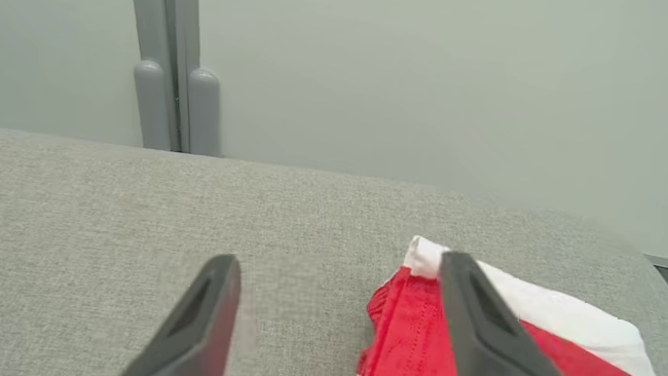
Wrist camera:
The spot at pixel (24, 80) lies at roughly 0.69 m from the camera.
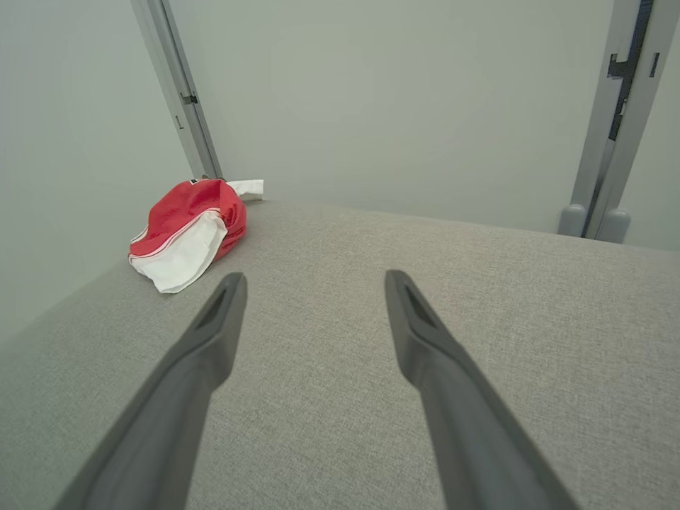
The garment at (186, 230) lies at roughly 0.47 m from the camera.
